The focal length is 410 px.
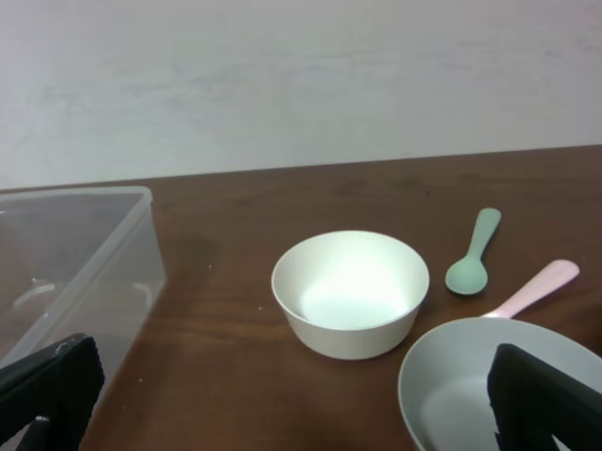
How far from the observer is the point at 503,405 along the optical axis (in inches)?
3.53

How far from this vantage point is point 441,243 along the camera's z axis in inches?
16.23

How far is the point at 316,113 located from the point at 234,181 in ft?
0.495

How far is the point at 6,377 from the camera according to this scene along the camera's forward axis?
0.072m

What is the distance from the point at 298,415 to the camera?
0.265 metres

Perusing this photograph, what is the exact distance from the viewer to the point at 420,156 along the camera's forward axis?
0.590 m

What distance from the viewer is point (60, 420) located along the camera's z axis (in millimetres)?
82

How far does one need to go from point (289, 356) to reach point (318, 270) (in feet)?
0.277

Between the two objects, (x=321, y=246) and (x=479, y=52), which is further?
(x=479, y=52)

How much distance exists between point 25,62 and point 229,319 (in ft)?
1.623

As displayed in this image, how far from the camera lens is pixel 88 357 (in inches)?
3.69

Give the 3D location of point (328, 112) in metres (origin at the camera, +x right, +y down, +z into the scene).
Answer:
(0.038, -0.156, 0.565)

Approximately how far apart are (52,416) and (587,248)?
1.431ft

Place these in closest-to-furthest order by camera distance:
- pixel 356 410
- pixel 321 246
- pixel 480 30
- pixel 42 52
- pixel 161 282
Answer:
pixel 356 410 → pixel 321 246 → pixel 161 282 → pixel 480 30 → pixel 42 52

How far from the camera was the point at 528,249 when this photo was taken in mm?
388

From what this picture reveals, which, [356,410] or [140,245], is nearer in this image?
[356,410]

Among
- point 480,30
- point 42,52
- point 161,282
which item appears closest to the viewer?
point 161,282

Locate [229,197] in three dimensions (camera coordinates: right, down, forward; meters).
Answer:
(-0.097, -0.037, 0.548)

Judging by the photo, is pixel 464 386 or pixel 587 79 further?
pixel 587 79

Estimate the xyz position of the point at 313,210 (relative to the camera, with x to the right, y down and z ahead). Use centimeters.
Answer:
(1.5, -1.8, 49.4)

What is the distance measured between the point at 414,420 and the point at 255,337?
0.138m

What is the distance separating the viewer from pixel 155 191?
0.589 metres

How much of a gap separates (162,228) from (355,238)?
25.6cm
